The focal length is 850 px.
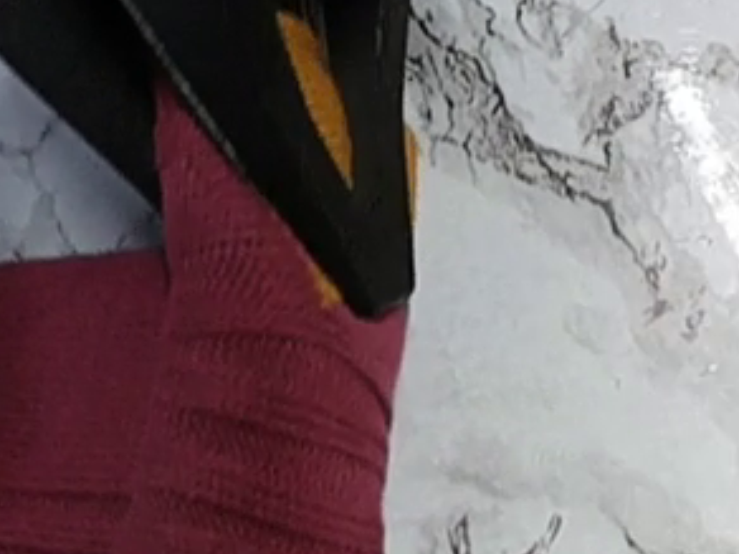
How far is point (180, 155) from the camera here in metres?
0.120

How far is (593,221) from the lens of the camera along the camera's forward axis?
0.144 m

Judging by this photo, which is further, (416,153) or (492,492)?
(416,153)

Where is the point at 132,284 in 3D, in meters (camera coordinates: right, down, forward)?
(-0.042, 0.002, 0.149)

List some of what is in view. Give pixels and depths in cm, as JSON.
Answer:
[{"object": "magenta-red ribbed knit sock", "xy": [31, 426], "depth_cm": 14.5}, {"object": "white marble bench", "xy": [664, 249], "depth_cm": 13.9}]

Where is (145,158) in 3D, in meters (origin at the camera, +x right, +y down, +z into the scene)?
(-0.034, -0.018, 0.127)

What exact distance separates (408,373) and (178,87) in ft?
0.197

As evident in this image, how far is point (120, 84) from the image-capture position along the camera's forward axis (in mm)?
123

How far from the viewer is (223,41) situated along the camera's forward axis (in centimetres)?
11.0

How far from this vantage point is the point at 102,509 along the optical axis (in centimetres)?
13.6

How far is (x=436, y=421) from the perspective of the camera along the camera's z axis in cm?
13.8

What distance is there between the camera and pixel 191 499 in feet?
0.350

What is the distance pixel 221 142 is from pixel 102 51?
25 millimetres

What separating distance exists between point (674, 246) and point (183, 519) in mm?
90

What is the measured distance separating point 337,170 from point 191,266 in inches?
1.00

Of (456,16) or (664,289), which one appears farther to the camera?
(456,16)

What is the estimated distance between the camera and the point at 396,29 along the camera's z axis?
0.466 ft

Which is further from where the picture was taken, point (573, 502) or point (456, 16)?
point (456, 16)
